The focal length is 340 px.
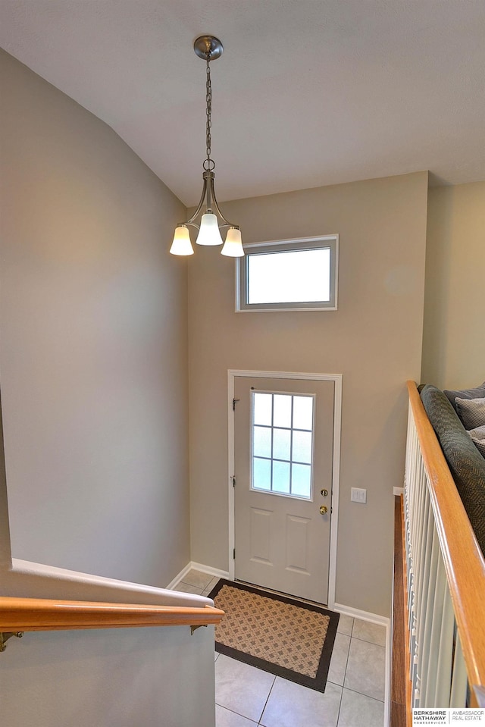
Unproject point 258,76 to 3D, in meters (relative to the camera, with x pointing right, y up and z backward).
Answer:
(0.09, 1.56, -1.85)

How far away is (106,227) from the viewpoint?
7.73 feet

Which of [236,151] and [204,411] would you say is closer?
[236,151]

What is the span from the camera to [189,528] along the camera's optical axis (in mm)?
3461

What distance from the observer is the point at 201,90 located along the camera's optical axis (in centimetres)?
195

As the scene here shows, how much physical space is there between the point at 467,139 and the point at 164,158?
2.08m

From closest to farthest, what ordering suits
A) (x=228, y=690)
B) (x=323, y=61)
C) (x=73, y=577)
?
(x=73, y=577) → (x=323, y=61) → (x=228, y=690)

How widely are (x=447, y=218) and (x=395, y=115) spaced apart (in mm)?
1001

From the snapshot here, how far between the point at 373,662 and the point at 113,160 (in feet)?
13.2

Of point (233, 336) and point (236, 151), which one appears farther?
point (233, 336)

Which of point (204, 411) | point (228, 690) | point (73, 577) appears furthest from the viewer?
point (204, 411)

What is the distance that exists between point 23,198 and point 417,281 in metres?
2.57

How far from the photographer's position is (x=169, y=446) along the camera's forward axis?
10.2 ft

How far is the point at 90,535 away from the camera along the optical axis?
2.28 m

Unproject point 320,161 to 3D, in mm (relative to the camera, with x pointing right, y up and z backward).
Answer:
(562, 1463, -2459)

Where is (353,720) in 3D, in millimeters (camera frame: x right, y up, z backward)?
(682, -2193, -2090)

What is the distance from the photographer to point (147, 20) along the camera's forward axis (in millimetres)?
1572

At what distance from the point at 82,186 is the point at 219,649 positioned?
11.2ft

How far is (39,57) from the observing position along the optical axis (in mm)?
1763

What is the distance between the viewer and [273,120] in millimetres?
2150

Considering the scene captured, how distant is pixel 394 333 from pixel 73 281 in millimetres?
2283

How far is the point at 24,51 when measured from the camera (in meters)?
1.72
